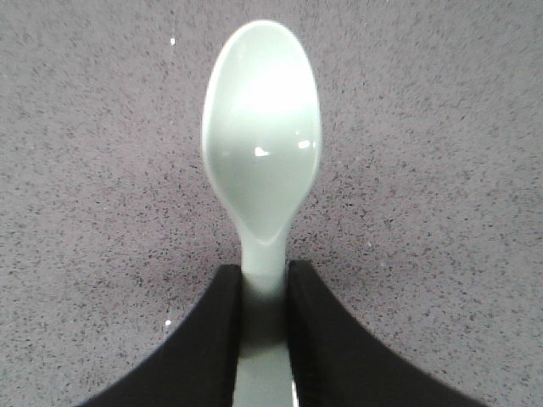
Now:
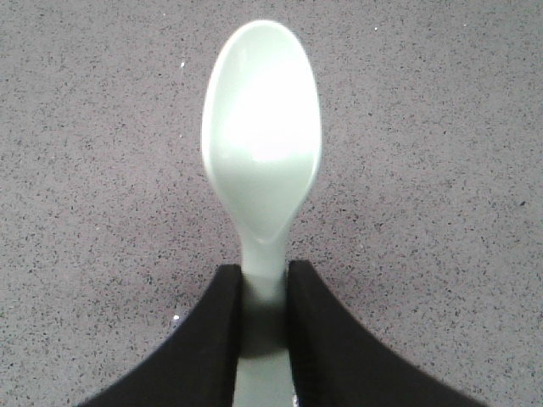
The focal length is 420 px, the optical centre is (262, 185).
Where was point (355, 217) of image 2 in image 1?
[363, 212]
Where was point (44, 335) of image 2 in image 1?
[27, 341]
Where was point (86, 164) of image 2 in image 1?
[69, 154]
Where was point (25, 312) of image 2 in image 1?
[7, 317]
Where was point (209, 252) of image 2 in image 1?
[204, 251]
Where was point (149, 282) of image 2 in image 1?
[139, 284]
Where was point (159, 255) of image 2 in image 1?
[150, 255]
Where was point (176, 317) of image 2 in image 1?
[168, 322]
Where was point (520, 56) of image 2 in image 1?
out of view
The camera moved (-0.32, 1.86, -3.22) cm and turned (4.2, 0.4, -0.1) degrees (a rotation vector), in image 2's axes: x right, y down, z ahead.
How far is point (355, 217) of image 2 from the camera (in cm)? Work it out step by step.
Match in image 1: (363, 212)
Lens distortion: small
Corrected for the turn = (363, 212) rotated by (-4.2, -0.4, 0.1) degrees = (361, 243)
Parallax in y = 243 - 217 = 26 px
Pixels from centre = 243 - 185 = 58 px
Depth = (focal length * move down - pixels from centre * move ahead) / parallax = (420 * 1.86 - 58 * (-3.22)) / 26 = (781.2 - (-186.76)) / 26 = 967.96 / 26 = 37.2 cm
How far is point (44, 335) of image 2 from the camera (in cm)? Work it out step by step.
Match in image 1: (27, 341)
Lens distortion: small
Corrected for the turn = (27, 341) rotated by (-4.2, -0.4, 0.1) degrees = (15, 377)
Parallax in y = 377 - 335 = 42 px
Pixels from centre = 377 - 185 = 192 px
Depth = (focal length * move down - pixels from centre * move ahead) / parallax = (420 * 1.86 - 192 * (-3.22)) / 42 = (781.2 - (-618.24)) / 42 = 1399.44 / 42 = 33.3 cm
